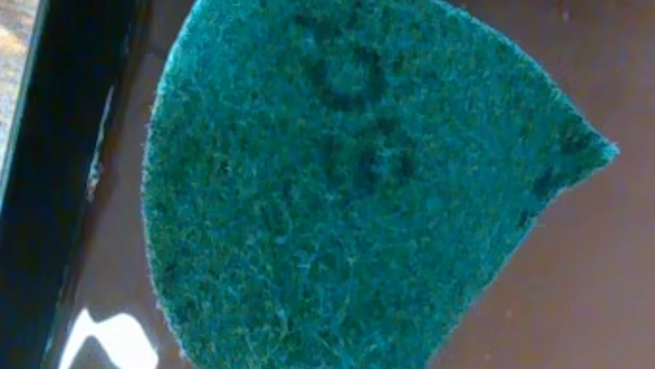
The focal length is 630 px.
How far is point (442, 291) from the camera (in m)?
0.073
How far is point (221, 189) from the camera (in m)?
0.074
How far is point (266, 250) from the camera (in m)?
0.073
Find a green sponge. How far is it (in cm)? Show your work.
Position in the image: (371, 141)
Opposite edges: (149, 143), (451, 326)
Size in pixels = sqrt((451 - 149)**2 + (326 - 143)**2) = 353 px
Physical size ~ 4.3 cm
Distance from the camera = focal length * physical size / size in pixels = 630 * 4.3 / 353 = 7.7 cm
